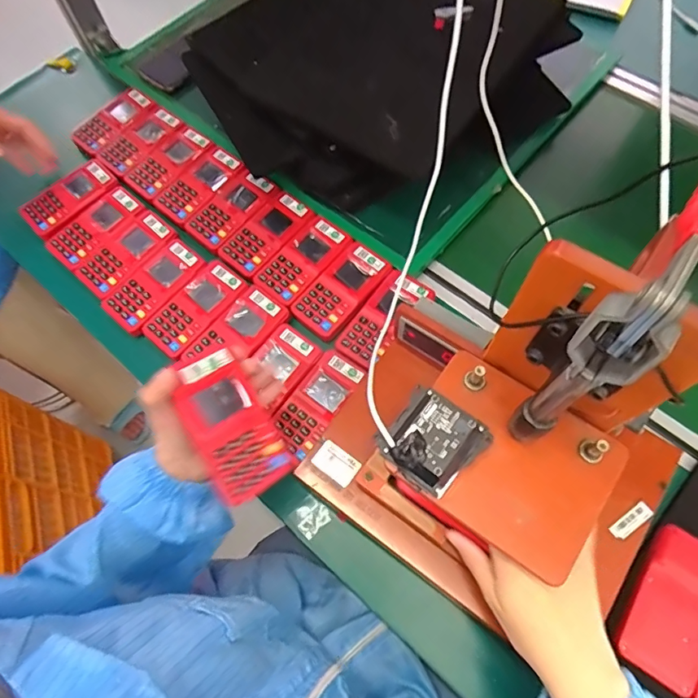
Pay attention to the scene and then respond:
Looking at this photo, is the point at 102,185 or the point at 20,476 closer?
the point at 102,185

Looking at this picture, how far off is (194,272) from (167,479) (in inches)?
10.31

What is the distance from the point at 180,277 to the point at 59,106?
444 mm

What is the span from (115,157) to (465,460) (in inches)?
23.98

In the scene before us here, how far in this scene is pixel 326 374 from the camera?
0.509 meters

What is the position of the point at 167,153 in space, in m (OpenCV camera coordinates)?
(-0.242, -0.261, 0.637)

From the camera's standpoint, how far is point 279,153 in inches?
21.28

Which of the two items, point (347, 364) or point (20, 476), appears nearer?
point (347, 364)

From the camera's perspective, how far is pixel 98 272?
0.577 metres

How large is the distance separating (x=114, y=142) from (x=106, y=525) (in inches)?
20.22

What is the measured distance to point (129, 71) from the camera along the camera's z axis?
0.743 meters

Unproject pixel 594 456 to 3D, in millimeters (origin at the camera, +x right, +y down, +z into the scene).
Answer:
(166, 73, 323)

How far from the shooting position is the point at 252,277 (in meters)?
0.565

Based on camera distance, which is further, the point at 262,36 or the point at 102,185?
the point at 102,185

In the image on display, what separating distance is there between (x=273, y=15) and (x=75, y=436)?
2.674 feet

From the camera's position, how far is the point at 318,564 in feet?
1.932

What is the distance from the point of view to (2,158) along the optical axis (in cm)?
51.9

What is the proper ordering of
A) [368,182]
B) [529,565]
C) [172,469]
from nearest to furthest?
[529,565] < [172,469] < [368,182]

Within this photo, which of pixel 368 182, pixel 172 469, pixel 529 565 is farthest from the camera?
pixel 368 182

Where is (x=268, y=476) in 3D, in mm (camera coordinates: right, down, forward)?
(-66, 104, 391)

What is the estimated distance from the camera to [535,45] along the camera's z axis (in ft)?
1.932

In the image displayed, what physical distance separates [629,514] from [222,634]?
0.335 m

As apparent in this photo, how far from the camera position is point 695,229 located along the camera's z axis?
0.608 ft
